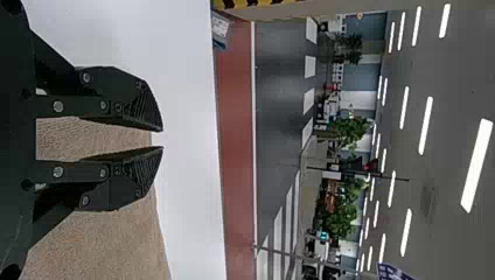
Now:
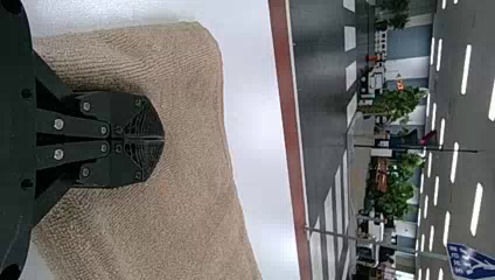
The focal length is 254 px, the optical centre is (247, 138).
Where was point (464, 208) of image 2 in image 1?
[396, 231]
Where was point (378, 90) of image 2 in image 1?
[332, 117]
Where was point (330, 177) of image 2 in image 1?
[282, 196]
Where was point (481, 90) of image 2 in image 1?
[414, 127]
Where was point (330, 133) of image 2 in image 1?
[285, 154]
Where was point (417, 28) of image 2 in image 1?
[368, 65]
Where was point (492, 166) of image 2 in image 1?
[419, 194]
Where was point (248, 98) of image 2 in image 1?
[183, 131]
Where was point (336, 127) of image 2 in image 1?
[291, 148]
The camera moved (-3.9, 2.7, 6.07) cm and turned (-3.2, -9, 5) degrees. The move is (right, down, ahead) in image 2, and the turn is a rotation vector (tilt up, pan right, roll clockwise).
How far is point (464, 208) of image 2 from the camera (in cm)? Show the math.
Match in image 1: (396, 231)
Lens distortion: small
Without the rotation = (396, 231) rotated by (3.2, 9, -5) degrees = (460, 209)
Disparity in x = 460 − 464 = -4 px, too small to triangulate
Depth ≈ 626.0 cm
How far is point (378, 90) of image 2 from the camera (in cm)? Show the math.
Match in image 1: (332, 117)
Lens distortion: small
Without the rotation = (332, 117) rotated by (3.2, 9, -5) degrees = (377, 91)
Disparity in x = 377 − 378 = -1 px, too small to triangulate
Depth ≈ 865.1 cm
